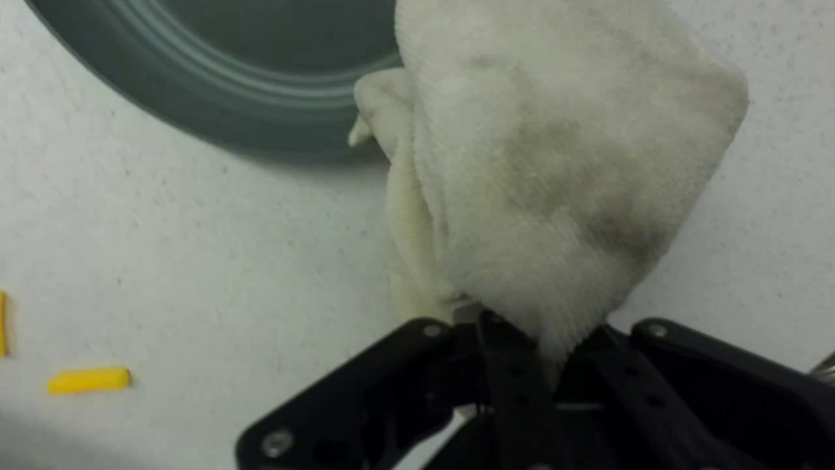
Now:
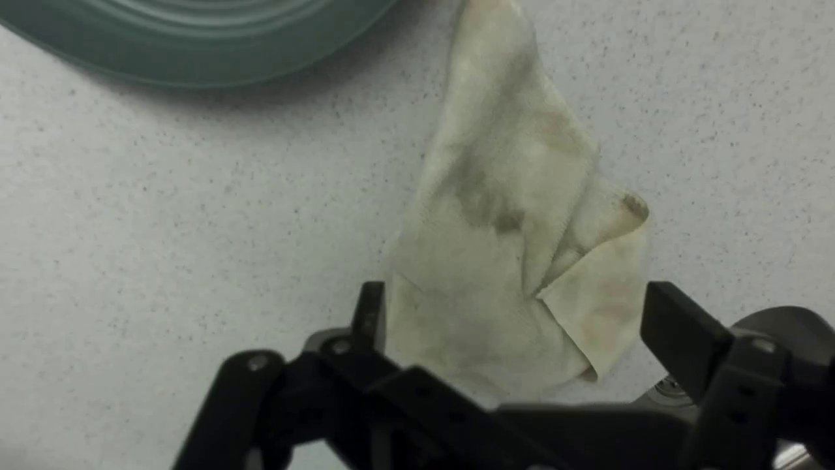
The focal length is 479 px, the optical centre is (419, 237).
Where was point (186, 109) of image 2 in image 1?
[322, 167]
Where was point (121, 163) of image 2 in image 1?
[268, 223]
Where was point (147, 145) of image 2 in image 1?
[289, 204]
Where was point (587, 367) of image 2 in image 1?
hidden
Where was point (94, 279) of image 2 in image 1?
[252, 328]
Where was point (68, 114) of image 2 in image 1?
[221, 187]
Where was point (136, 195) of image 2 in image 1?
[283, 249]
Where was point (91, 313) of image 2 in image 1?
[251, 358]
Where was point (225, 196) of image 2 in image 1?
[361, 239]
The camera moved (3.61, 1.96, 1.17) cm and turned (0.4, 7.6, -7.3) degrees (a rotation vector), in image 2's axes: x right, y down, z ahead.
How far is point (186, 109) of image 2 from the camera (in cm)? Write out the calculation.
Match in image 1: (322, 167)
Lens distortion: small
With the camera's turn undone = (322, 167) rotated by (-0.4, -7.6, 7.3) degrees = (264, 152)
Shift in x = 264 - 186 = 78 px
Pixels from centre = 264 - 419 = -155 px
Depth = (focal length × move right - pixels from centre × move ahead) / shift = (479 × 3.61 - (-155) × 1.17) / 78 = (1729.19 - (-181.35)) / 78 = 1910.54 / 78 = 24.5 cm
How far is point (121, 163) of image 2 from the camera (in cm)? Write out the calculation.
Match in image 1: (268, 223)
Lens distortion: small
With the camera's turn undone = (268, 223) rotated by (-0.4, -7.6, 7.3) degrees = (198, 201)
Shift in x = 198 - 121 = 77 px
Pixels from centre = 198 - 419 = -221 px
Depth = (focal length × move right - pixels from centre × move ahead) / shift = (479 × 3.61 - (-221) × 1.17) / 77 = (1729.19 - (-258.57)) / 77 = 1987.76 / 77 = 25.8 cm
